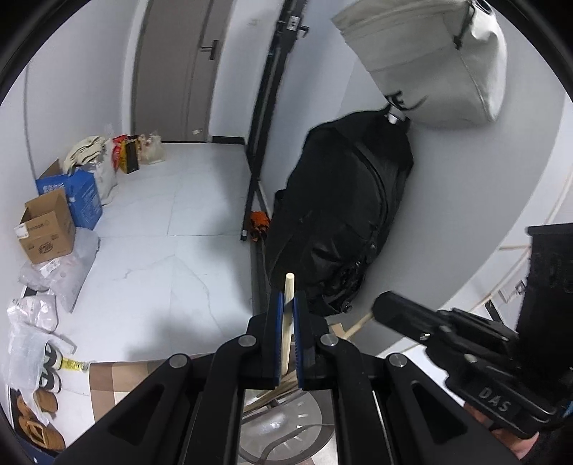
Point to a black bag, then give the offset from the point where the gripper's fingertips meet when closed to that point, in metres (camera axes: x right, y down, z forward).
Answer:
(344, 215), offset (0.086, -0.078, 0.188)

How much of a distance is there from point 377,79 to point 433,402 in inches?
11.81

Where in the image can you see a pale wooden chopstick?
(287, 315)

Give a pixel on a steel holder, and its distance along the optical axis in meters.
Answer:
(287, 429), 0.218 meters

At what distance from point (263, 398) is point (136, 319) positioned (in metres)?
0.755

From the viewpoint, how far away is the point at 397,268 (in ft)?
1.250

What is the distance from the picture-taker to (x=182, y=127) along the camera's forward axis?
183.7cm

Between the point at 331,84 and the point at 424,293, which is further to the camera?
the point at 331,84

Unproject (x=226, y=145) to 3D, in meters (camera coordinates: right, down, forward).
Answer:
(-0.609, -1.019, 2.049)

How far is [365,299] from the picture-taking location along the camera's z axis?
0.472m

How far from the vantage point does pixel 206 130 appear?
76.36 inches

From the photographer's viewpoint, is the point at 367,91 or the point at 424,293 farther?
the point at 367,91

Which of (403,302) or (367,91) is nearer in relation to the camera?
(403,302)

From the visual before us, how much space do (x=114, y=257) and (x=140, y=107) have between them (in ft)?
5.617

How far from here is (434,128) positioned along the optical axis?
0.264m

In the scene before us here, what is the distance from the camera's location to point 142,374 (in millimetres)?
231

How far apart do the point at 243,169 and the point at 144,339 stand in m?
1.444

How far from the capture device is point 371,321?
0.450 meters

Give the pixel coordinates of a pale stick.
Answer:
(356, 324)

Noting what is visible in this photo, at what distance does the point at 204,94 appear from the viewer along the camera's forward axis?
1.657 metres

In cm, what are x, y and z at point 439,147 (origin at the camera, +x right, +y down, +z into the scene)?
(24.6, -15.4, 26.6)
